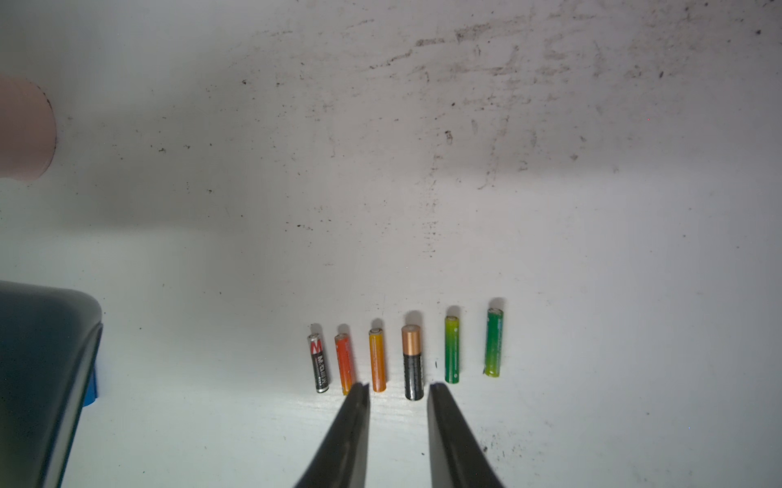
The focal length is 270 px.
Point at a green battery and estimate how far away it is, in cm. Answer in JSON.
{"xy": [495, 314], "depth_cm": 18.5}
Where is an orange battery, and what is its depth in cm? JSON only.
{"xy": [376, 334], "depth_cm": 20.2}
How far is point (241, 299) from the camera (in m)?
0.232
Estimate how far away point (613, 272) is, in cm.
17.6
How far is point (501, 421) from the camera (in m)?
0.198
